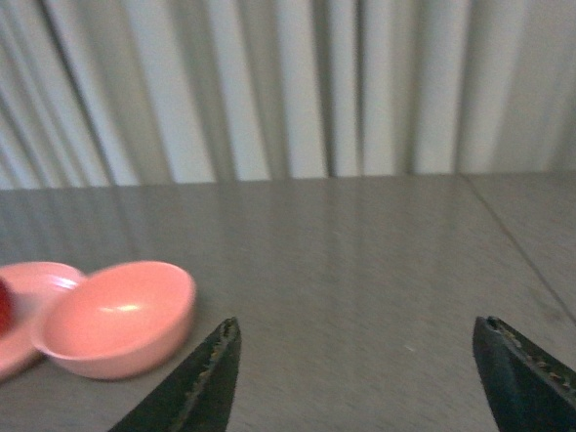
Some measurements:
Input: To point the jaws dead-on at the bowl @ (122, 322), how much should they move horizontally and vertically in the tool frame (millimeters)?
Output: You'd move 213 millimeters to the left and 214 millimeters down.
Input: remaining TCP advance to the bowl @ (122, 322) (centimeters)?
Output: Roughly 24 centimeters.
